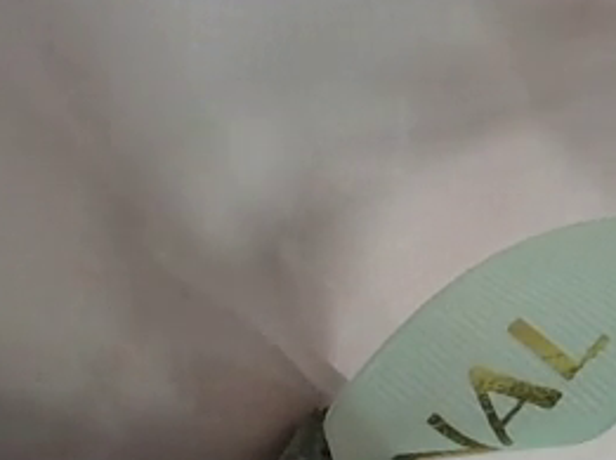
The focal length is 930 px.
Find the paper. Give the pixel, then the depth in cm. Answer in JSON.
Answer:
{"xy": [55, 93], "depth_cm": 11.9}

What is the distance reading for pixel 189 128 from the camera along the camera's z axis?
0.133 metres

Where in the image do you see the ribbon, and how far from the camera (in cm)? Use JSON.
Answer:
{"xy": [586, 345], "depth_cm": 13.8}

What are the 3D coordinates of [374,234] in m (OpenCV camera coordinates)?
(0.012, 0.001, 0.162)

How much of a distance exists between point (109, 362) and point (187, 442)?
0.067 feet

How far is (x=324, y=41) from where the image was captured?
0.145m

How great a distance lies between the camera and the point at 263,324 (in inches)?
5.88

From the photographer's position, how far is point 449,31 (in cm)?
16.2

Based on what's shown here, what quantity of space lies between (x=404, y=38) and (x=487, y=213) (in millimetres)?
40

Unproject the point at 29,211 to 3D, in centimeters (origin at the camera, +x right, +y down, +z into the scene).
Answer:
(-3.5, -0.2, 12.0)

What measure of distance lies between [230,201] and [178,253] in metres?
0.011

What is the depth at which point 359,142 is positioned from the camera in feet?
0.507

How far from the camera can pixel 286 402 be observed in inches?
6.11

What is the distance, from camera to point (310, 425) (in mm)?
138

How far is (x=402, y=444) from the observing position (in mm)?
130

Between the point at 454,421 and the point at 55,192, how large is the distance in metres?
0.063
